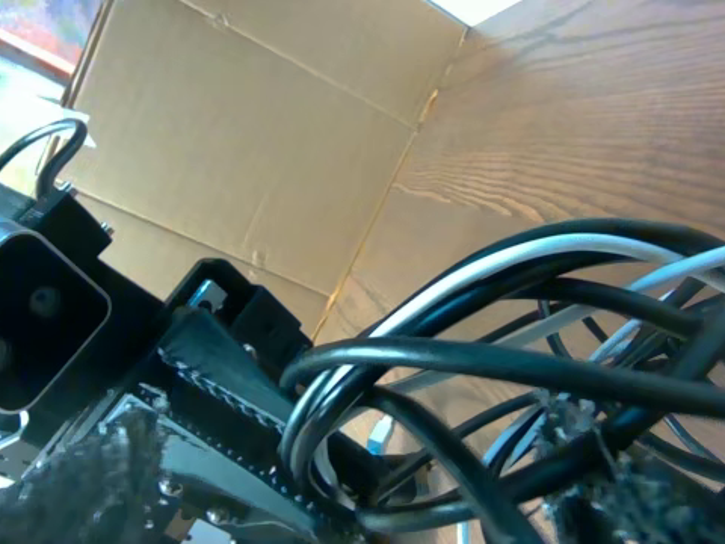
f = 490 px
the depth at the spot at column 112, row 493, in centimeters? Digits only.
7.3
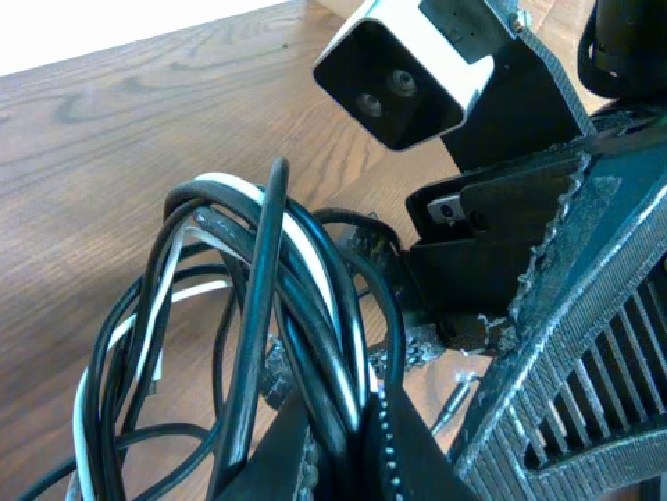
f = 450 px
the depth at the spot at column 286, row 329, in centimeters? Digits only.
8.6
